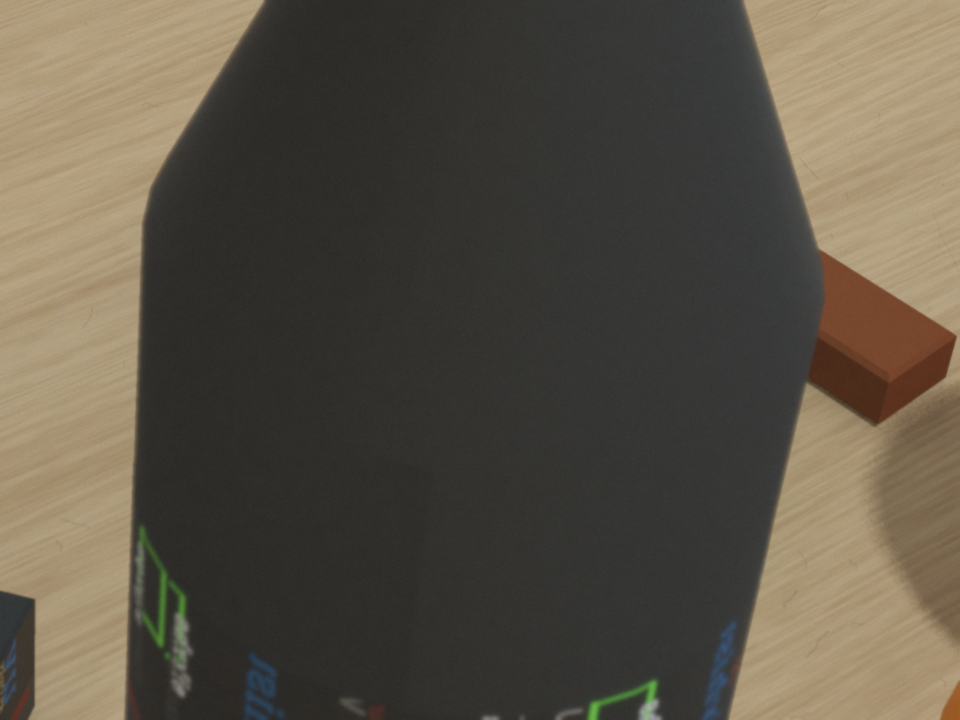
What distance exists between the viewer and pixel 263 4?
30.2 cm

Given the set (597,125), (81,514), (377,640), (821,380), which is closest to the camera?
(597,125)

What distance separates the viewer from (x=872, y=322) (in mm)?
592

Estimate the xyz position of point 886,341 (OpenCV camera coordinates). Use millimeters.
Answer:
(84, -4, 588)

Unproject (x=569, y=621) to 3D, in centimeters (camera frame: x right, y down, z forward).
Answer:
(1.0, 2.8, 30.4)

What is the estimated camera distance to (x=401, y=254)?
0.28m

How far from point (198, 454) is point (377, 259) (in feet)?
0.12

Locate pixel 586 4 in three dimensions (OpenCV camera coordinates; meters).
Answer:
(0.010, -0.034, 0.275)

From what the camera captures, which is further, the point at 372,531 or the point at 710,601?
the point at 710,601

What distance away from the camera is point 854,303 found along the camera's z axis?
0.60 meters

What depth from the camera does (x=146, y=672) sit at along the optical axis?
1.113 feet

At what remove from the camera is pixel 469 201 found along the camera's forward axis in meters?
0.28

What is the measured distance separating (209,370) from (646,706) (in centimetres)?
6.5

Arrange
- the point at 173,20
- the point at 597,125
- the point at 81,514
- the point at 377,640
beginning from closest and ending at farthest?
the point at 597,125
the point at 377,640
the point at 81,514
the point at 173,20

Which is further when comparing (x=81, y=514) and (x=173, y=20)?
(x=173, y=20)

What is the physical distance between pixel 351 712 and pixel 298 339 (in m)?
0.05

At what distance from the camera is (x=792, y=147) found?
0.66 m

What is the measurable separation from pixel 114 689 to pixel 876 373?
17.1cm

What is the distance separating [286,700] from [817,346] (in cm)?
29.1

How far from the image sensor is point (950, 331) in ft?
1.95

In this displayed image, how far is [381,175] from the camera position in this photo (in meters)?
0.28

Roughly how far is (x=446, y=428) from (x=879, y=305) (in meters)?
0.32

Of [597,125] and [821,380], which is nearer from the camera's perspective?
[597,125]
